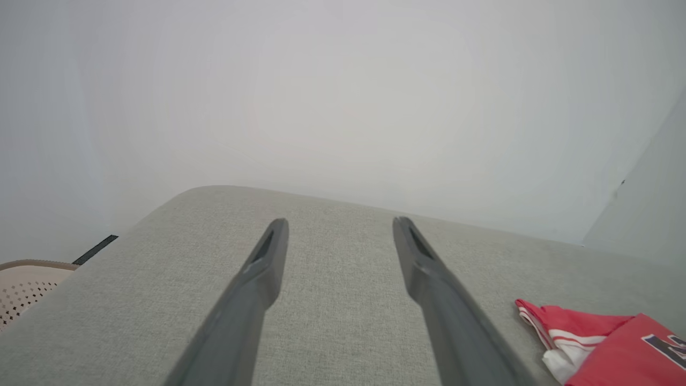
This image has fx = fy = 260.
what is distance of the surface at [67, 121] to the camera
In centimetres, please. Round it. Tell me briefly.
Approximately 63 centimeters.

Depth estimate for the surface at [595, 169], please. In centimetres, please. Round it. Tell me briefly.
Estimated at 64 centimeters.

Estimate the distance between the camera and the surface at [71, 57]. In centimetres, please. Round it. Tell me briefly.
59 centimeters from the camera.

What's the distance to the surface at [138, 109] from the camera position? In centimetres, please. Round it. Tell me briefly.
63 centimeters from the camera.

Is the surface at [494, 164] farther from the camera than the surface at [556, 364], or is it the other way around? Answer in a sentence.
The surface at [494, 164] is the more distant one.

